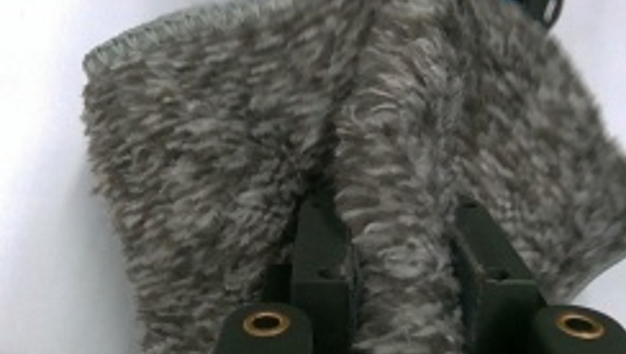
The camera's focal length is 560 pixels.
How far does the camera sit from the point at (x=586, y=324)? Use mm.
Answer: 69 mm
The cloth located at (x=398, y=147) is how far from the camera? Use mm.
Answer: 84 mm
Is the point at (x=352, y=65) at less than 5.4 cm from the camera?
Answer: no
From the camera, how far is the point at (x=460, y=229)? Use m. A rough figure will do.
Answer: 0.09 m
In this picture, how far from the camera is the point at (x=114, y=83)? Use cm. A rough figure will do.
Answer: 10 cm
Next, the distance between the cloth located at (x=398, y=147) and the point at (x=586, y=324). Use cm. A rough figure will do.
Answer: 4 cm
